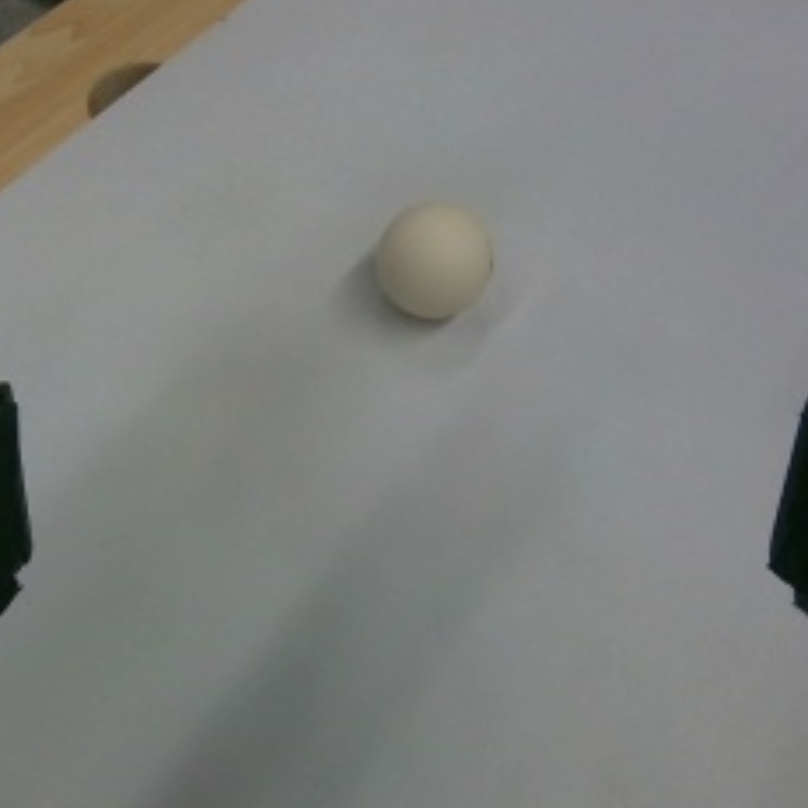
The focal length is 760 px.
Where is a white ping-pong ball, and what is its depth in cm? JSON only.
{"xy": [435, 253], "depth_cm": 25.0}
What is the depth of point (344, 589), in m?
0.23
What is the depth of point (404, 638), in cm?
22.6
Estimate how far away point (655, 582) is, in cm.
23.3
